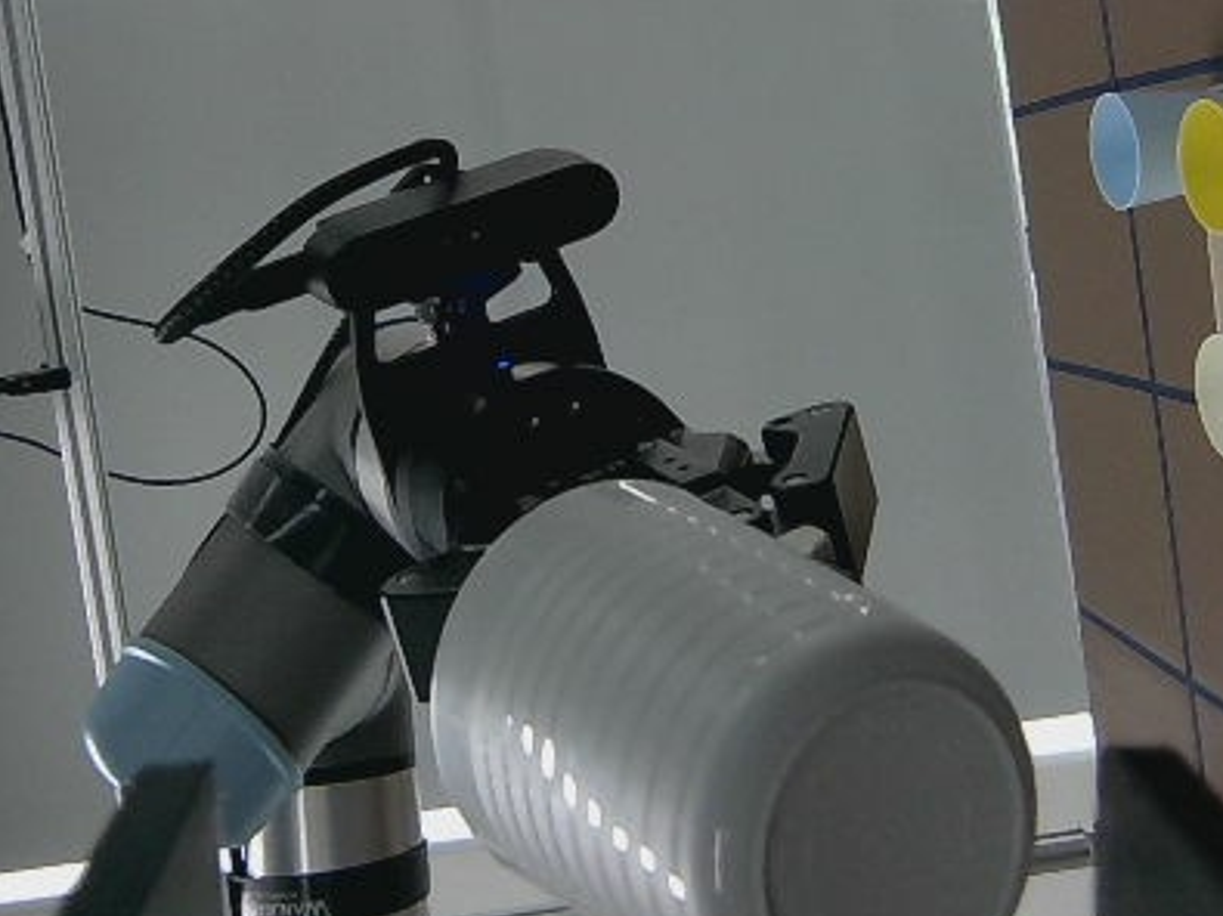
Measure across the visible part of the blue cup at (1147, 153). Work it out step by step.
Real size ~ 7.1 cm
Edge pixels: (1147, 91), (1147, 202)
Size in pixels = 202 - 91 = 111 px
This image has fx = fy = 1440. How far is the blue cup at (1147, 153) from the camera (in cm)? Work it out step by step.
Distance = focal length * real size / size in pixels = 1440 * 7.1 / 111 = 92.1 cm
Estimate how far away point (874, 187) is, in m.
1.993
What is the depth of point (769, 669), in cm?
21.9
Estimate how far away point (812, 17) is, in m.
1.987
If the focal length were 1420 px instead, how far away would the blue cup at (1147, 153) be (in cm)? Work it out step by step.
Distance = focal length * real size / size in pixels = 1420 * 7.1 / 111 = 90.8 cm
